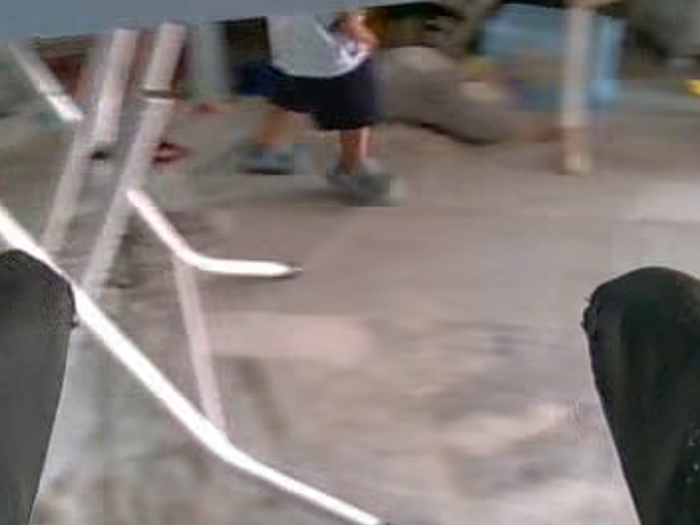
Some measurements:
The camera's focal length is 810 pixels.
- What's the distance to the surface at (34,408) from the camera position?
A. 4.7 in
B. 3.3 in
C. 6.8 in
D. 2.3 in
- B. 3.3 in
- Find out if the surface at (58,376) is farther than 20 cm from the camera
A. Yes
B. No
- B. No
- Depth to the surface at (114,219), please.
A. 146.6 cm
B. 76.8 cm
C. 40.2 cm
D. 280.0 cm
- B. 76.8 cm
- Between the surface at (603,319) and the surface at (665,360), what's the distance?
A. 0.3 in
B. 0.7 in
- B. 0.7 in
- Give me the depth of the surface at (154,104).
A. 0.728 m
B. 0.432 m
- A. 0.728 m
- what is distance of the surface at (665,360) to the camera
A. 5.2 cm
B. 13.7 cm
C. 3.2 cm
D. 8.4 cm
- D. 8.4 cm
